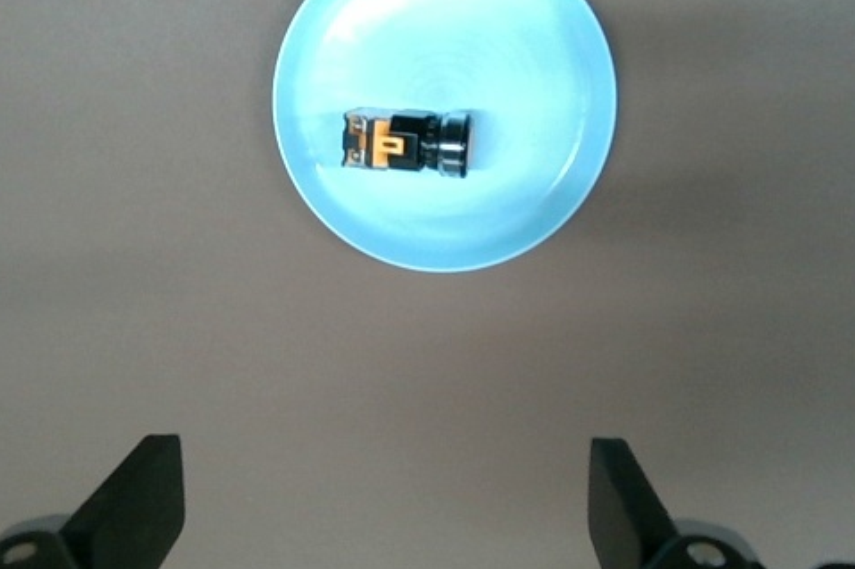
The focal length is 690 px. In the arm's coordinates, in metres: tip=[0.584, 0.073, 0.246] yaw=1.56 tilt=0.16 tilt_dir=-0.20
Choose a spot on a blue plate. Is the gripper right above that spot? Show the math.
Blue plate: at (441, 20)
Going straight down, the gripper lands at: (423, 218)
Gap right in the image ≈ 0.013 m
Gap up in the image ≈ 0.111 m
Image right, in the arm's axes = (cos(yaw), sin(yaw)) = (cos(1.56), sin(1.56)) = (0.011, 1.000)
Image up, in the arm's axes = (-sin(yaw), cos(yaw)) = (-1.000, 0.011)
Move = gap right × image right + gap up × image up = 0.013 × (0.011, 1.000) + 0.111 × (-1.000, 0.011) = (-0.111, 0.014) m
New position = tip + move = (0.584, 0.073) + (-0.111, 0.014) = (0.473, 0.087) m
Distance to move = √((-0.111)² + 0.014²) = 0.112 m
Lined up (within 0.02 m)? 0.112 ≥ 0.02, so no
